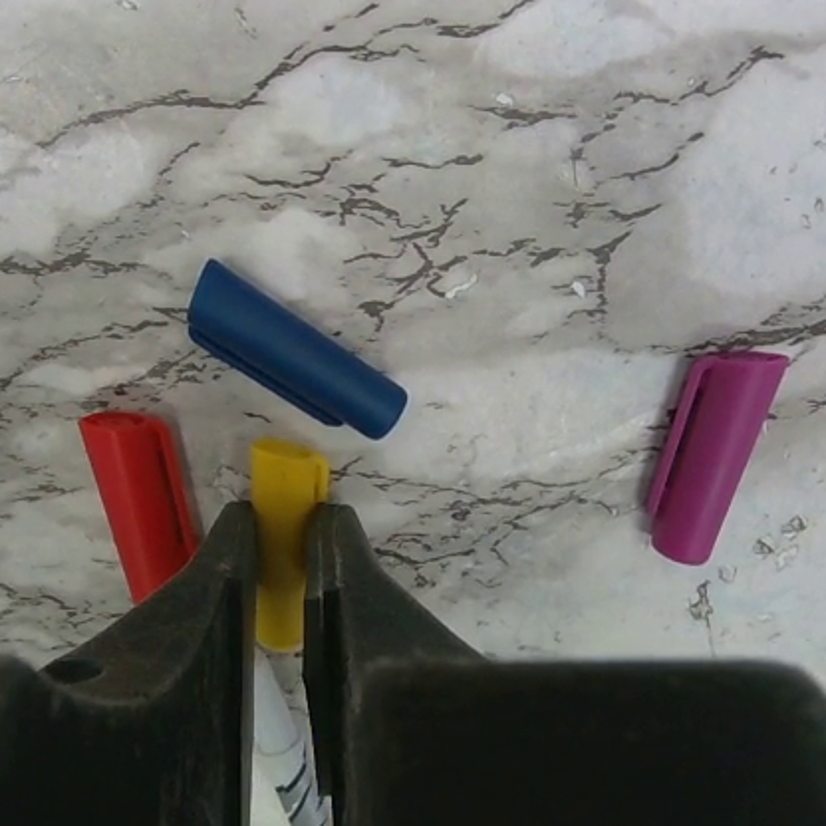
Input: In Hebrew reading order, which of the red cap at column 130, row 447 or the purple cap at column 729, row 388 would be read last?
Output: the red cap
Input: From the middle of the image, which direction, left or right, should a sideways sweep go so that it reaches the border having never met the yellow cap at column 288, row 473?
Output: right
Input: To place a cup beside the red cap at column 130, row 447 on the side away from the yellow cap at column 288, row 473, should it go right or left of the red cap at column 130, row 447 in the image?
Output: left
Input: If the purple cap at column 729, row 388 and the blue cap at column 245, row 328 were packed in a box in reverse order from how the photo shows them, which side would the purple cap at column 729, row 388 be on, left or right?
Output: left
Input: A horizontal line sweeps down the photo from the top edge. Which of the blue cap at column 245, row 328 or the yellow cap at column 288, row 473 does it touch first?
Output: the blue cap
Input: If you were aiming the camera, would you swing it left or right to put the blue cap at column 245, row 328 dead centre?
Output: left
